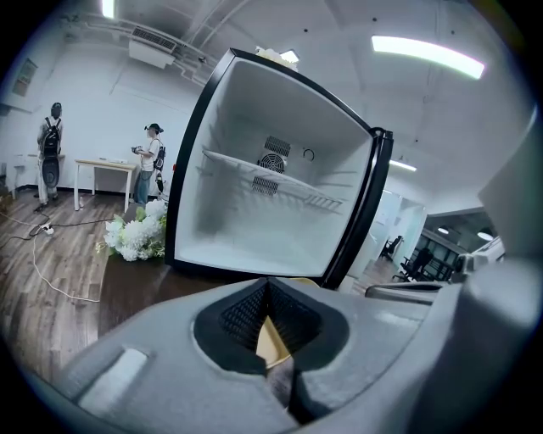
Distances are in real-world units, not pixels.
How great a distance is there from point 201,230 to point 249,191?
0.20 metres

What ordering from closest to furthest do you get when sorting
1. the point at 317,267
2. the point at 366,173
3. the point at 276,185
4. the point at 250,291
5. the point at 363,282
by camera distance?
the point at 250,291 → the point at 366,173 → the point at 317,267 → the point at 276,185 → the point at 363,282

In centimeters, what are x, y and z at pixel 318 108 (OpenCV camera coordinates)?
(11.8, -25.4, 24.2)

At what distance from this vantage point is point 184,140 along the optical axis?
0.567 feet

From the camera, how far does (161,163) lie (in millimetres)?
1902

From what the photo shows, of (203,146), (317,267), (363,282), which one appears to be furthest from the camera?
(363,282)

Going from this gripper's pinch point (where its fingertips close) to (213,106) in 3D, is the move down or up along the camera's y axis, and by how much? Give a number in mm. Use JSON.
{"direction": "up", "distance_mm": 243}

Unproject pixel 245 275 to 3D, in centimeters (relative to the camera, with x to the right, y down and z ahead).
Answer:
(-5.3, 13.7, 27.1)

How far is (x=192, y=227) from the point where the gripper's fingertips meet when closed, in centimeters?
25.4

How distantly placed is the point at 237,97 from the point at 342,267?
0.51 m

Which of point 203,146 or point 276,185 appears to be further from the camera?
point 276,185

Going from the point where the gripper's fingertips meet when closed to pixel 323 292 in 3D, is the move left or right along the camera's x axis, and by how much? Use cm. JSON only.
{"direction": "right", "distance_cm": 2.6}

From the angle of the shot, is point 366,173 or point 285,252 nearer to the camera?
point 366,173

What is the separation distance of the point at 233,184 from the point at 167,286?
1.112 feet

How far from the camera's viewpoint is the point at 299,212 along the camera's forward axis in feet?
1.65

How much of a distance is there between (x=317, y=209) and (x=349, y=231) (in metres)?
0.14

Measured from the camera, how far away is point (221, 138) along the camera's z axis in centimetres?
32.4

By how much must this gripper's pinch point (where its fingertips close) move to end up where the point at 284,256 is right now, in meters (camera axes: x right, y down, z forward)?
(0.039, 0.074, 0.266)

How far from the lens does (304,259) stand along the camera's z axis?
390 millimetres

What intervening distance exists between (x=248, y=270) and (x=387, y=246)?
5530 mm

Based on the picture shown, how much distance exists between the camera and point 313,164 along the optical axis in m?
0.46

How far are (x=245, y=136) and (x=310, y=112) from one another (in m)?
0.22

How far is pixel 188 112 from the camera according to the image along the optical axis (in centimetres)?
204.2

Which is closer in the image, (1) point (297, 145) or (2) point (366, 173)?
(2) point (366, 173)

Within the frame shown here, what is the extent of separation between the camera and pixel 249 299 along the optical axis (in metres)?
0.07

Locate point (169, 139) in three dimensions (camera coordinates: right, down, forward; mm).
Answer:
(-2085, -1577, 2047)

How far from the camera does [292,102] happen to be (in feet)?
0.82
